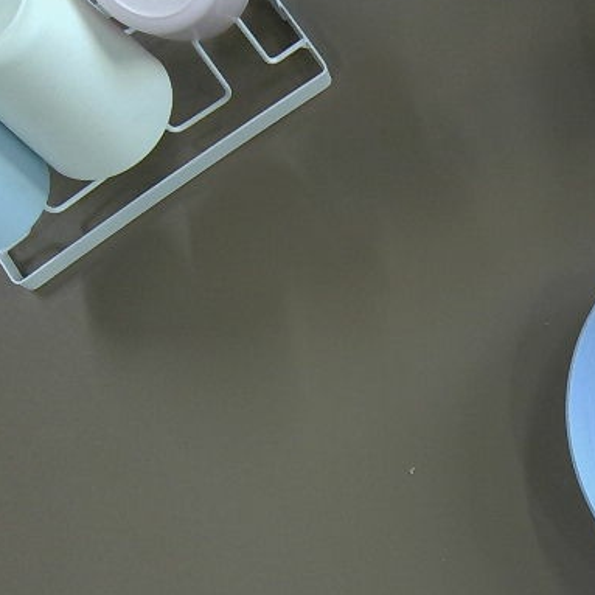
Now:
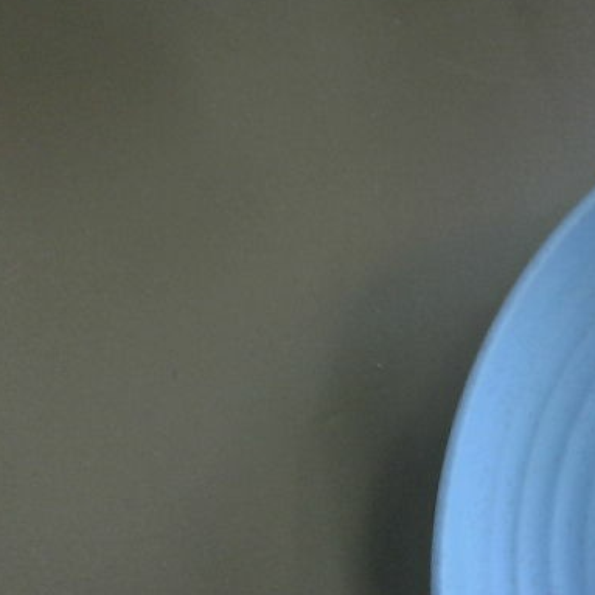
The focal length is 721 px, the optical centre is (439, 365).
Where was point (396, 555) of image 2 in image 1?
[551, 401]
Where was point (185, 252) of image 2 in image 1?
[470, 274]
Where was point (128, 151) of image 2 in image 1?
[449, 233]
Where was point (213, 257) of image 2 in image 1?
[481, 276]
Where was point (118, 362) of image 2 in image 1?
[443, 317]
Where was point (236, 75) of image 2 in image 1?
[493, 201]
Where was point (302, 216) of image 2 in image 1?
[518, 261]
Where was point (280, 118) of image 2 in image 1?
[510, 220]
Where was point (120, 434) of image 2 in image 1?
[443, 345]
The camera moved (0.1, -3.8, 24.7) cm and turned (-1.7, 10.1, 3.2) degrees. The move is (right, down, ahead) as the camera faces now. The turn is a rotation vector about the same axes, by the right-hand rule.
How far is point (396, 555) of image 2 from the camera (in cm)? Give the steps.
In image 1: (551, 401)
Lens distortion: small
Corrected for the turn = (551, 401) rotated by (1.7, -10.1, -3.2) degrees = (424, 377)
Shift in y = 377 - 555 = -178 px
Pixels from centre = 377 - 365 = 12 px
Depth = (focal length * move down - pixels from centre * move ahead) / shift = (721 * (-3.8) - 12 * 24.7) / (-178) = (-2739.8 - 296.4) / (-178) = -3036.2 / (-178) = 17.1 cm
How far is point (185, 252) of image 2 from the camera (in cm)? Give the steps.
In image 1: (470, 274)
Lens distortion: small
Corrected for the turn = (470, 274) rotated by (1.7, -10.1, -3.2) degrees = (336, 253)
Shift in x = 336 - 185 = 151 px
Pixels from centre = 336 - 439 = -103 px
Depth = (focal length * move right - pixels from centre * move ahead) / shift = (721 * 0.1 - (-103) * 24.7) / 151 = (72.1 - (-2544.1)) / 151 = 2616.2 / 151 = 17.3 cm
